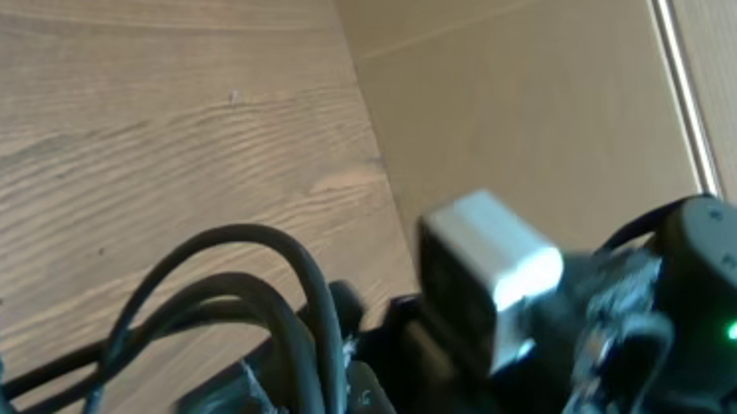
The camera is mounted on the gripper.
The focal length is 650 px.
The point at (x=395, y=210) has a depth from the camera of 102.7 centimeters.
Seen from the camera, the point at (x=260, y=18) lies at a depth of 78.8 centimeters.
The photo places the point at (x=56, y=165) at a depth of 47.5 centimeters.
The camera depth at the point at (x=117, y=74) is 55.2 centimeters.
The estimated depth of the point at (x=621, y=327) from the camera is 19.3 centimeters.
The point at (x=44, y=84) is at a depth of 47.8 centimeters.
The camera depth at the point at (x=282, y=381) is 8.2 centimeters.
